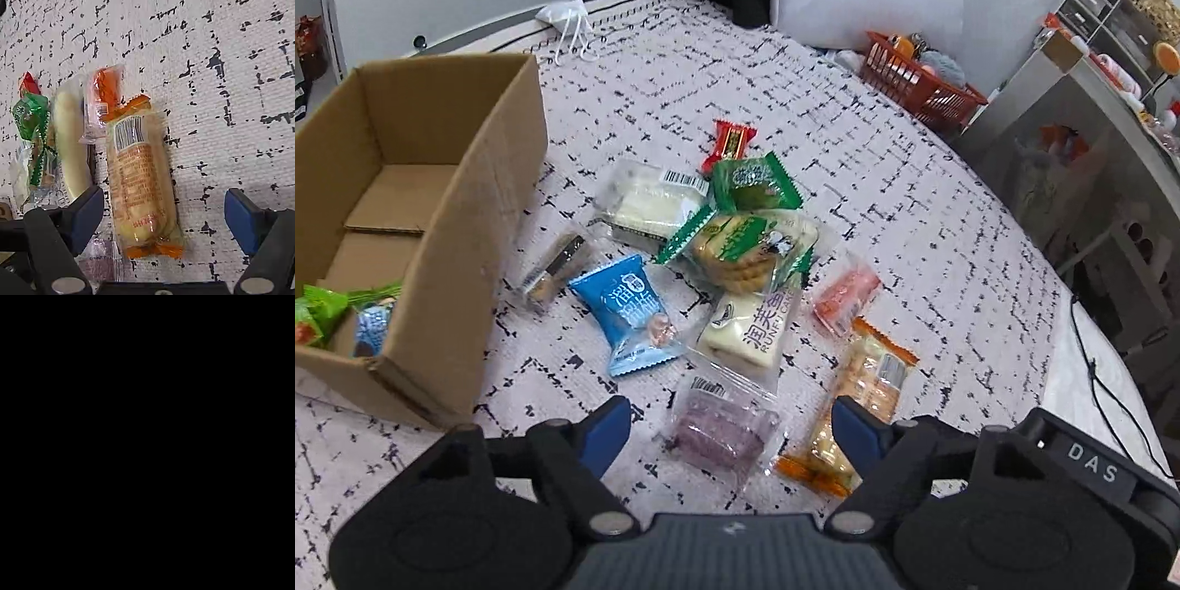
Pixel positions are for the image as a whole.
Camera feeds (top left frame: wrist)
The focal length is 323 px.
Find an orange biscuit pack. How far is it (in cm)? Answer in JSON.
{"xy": [141, 172], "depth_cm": 18.5}
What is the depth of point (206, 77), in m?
0.198
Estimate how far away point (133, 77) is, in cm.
24.2
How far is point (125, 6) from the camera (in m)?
0.270
